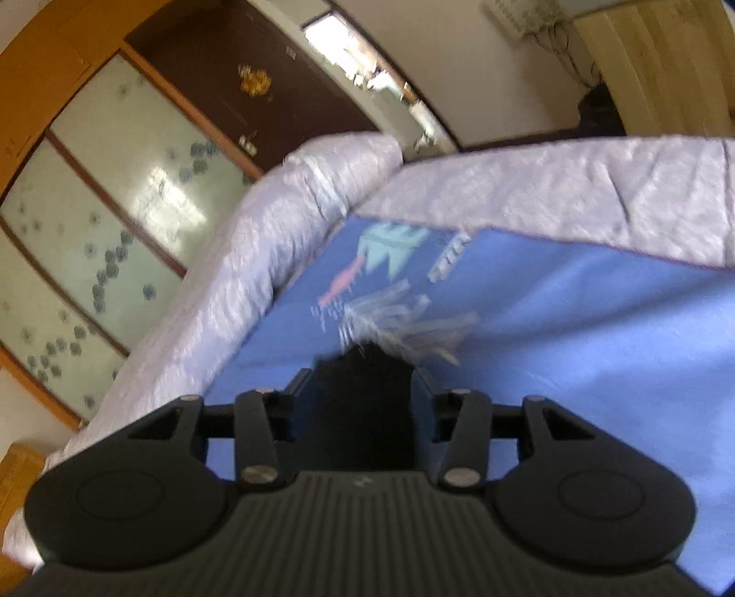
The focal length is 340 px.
Q1. In terms of depth, which comes first from the camera: point (x=635, y=219) or point (x=330, y=112)?
A1. point (x=635, y=219)

Q2. depth of point (x=241, y=121)
A2. approximately 1.80 meters

Q3. which is nearer, point (x=370, y=176) or point (x=305, y=118)
A3. point (x=370, y=176)

Q4. From this vantage point, how far off is point (x=155, y=56)?
A4. approximately 1.45 meters

